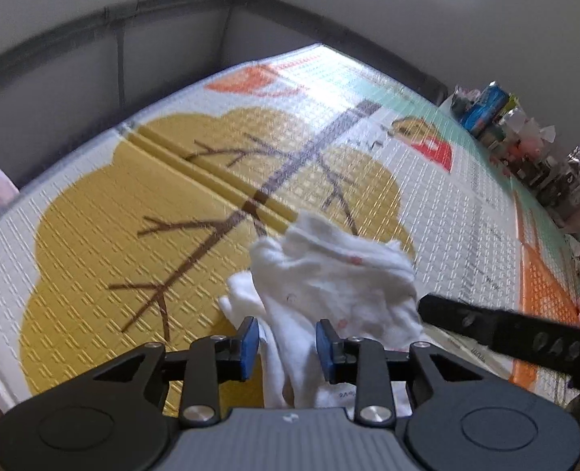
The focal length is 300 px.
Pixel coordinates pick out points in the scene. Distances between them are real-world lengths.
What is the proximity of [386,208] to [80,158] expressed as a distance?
1.220 feet

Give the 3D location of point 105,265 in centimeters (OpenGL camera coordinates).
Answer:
(-15.7, -2.4, -22.2)

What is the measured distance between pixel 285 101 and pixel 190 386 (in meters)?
0.45

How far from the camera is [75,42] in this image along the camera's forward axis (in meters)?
0.78

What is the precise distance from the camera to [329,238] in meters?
0.18

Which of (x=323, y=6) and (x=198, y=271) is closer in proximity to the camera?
(x=198, y=271)

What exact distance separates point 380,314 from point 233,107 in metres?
0.35

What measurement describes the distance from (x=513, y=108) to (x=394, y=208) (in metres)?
0.64

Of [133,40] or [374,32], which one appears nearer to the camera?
[133,40]

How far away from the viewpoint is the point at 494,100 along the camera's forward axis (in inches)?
22.18

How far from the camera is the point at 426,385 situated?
0.221ft

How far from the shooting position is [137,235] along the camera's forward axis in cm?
24.7

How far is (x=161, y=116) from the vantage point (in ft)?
1.19

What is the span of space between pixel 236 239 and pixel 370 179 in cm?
19.6

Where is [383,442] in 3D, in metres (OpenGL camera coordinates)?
(0.019, -0.041, -0.048)

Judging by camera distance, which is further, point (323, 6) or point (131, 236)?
point (323, 6)

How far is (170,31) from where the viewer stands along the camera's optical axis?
1199 mm

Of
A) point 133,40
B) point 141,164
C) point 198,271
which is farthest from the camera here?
point 133,40

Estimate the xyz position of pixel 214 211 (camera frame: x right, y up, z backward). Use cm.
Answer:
(-7.2, 2.3, -28.3)

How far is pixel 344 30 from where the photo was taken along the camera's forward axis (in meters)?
1.25

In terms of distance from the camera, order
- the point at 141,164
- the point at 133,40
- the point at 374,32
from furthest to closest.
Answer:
the point at 374,32
the point at 133,40
the point at 141,164

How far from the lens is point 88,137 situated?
1.18 meters

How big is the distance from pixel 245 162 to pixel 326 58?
0.48 m
